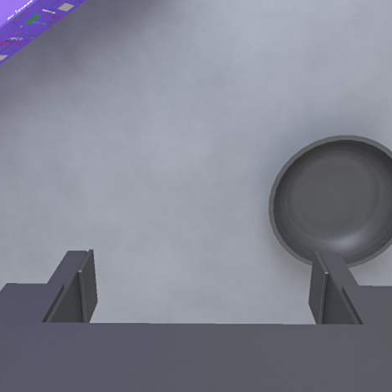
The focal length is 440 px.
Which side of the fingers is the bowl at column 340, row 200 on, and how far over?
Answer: Right: 9.2 cm.
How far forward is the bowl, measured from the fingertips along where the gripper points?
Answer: 12.5 cm.
